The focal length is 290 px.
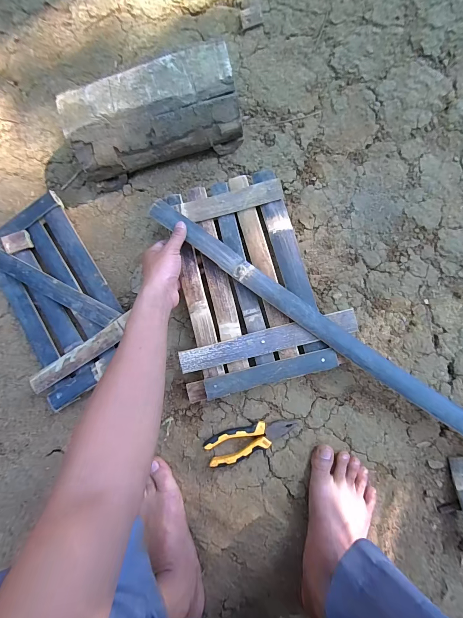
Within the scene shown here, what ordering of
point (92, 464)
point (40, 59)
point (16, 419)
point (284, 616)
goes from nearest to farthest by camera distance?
point (92, 464), point (284, 616), point (16, 419), point (40, 59)

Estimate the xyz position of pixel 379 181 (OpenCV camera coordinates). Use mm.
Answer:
(262, -225, 521)

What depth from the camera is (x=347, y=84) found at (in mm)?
540

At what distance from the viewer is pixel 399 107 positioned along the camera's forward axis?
0.53 m

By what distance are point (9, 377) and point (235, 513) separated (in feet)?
1.58

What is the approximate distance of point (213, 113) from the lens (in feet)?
1.55

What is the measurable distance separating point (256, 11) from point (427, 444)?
851 mm

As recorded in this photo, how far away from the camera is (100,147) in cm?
48.5

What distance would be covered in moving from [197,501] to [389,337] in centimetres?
42.8

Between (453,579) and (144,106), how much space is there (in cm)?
87.8

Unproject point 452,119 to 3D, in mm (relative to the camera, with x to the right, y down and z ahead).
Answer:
(390, -334, 520)

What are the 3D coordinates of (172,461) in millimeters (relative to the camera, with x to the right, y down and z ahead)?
(-102, 262, 507)

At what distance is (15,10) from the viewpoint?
641 mm

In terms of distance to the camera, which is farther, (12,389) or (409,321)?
(12,389)

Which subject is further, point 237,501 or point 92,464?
point 237,501

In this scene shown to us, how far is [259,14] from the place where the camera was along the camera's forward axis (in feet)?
1.89

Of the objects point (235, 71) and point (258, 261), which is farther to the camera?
point (235, 71)

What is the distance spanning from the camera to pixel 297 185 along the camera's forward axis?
1.735 ft

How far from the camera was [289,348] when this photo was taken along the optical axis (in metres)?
0.47

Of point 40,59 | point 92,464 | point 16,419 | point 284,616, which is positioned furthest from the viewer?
point 40,59

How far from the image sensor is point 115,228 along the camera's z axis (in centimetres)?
56.4

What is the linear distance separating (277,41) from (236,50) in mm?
80

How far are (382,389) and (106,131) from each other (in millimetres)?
611
